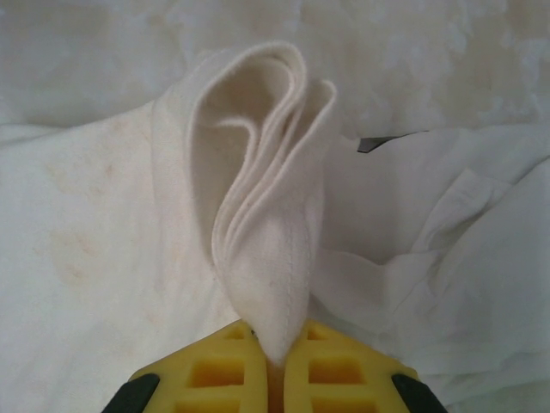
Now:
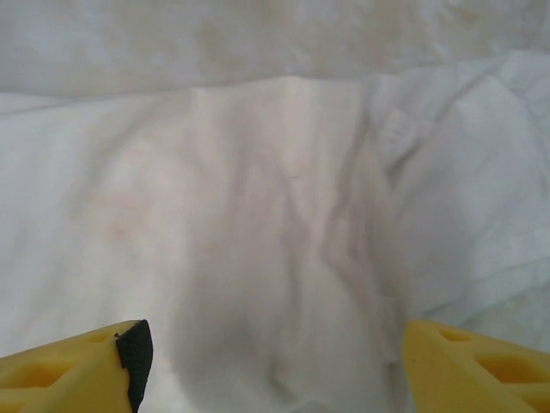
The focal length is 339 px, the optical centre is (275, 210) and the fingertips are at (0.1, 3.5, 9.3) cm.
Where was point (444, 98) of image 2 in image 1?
[527, 159]
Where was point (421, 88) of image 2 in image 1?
[503, 146]
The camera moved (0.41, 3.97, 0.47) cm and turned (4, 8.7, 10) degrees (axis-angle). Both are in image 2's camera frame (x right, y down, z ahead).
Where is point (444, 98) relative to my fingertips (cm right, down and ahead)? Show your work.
Match in image 1: (527, 159)
Lens distortion: small
Without the rotation = (527, 159) rotated by (-4, -8.7, -10) degrees = (444, 152)
Shift in y = 152 - 98 = 54 px
Pixels from centre = 152 - 210 = -58 px
Depth = (focal length * move down - pixels from centre * move ahead) / shift = (339 * 3.97 - (-58) * 0.47) / 54 = (1345.83 - (-27.26)) / 54 = 1373.09 / 54 = 25.4 cm
Right of the camera = (x - centre x) * depth / focal length = (444 - 275) * 25.4 / 339 = 12.7 cm
Down from the camera = (y - centre y) * depth / focal length = (98 - 210) * 25.4 / 339 = -8.4 cm
From the fingertips = (right, down, depth) - fingertips = (12.7, -8.4, 25.4) - (0.1, 3.5, 9.3) = (12.6, -11.9, 16.1) cm
If I closed now, would that point be between the fingertips? no
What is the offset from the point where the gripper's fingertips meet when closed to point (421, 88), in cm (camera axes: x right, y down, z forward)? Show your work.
Match in image 1: (503, 146)
Lens distortion: small
Without the rotation = (503, 146) rotated by (-4, -8.7, -10) degrees = (422, 144)
Shift in y = 144 - 88 = 56 px
Pixels from centre = 144 - 210 = -66 px
Depth = (focal length * move down - pixels from centre * move ahead) / shift = (339 * 3.97 - (-66) * 0.47) / 56 = (1345.83 - (-31.02)) / 56 = 1376.85 / 56 = 24.6 cm
Right of the camera = (x - centre x) * depth / focal length = (421 - 275) * 24.6 / 339 = 10.6 cm
Down from the camera = (y - centre y) * depth / focal length = (88 - 210) * 24.6 / 339 = -8.9 cm
From the fingertips = (right, down, depth) - fingertips = (10.6, -8.9, 24.6) - (0.1, 3.5, 9.3) = (10.5, -12.4, 15.3) cm
If I closed now, would that point be between the fingertips? no
